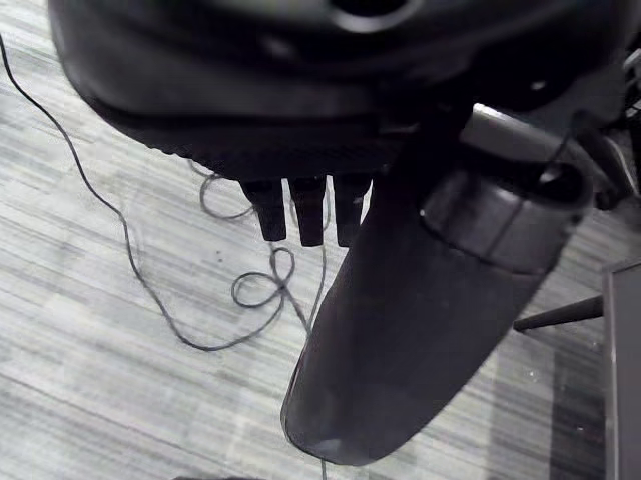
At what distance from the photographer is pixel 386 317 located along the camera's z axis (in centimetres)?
6.7

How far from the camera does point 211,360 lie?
24.13 inches

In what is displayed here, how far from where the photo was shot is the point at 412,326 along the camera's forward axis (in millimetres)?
65

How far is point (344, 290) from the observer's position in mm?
76

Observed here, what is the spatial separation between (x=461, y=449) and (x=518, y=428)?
0.155 meters

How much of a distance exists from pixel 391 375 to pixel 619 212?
1.363 meters

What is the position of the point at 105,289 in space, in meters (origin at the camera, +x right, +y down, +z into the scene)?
(-0.471, 0.077, 0.621)

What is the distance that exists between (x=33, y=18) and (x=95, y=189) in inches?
25.13

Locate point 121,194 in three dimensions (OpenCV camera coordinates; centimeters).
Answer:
(-49.2, -13.3, 69.8)

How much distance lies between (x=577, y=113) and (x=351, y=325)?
60 millimetres

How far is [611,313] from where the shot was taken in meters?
0.513

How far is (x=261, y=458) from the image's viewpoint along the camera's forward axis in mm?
570

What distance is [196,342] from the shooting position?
619 mm

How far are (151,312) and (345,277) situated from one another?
2.214 feet

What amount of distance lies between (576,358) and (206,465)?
904mm

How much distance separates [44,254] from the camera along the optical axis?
2.031 ft

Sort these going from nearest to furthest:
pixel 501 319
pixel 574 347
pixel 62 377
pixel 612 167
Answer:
pixel 501 319, pixel 62 377, pixel 574 347, pixel 612 167

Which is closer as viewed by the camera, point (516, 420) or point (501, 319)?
point (501, 319)

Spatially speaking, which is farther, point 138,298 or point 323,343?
point 138,298

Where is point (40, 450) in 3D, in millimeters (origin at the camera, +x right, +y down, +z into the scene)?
(-512, 345, 511)

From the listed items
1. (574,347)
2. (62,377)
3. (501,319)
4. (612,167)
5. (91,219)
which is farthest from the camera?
(612,167)

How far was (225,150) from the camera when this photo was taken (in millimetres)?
68

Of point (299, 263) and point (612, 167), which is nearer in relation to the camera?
point (299, 263)
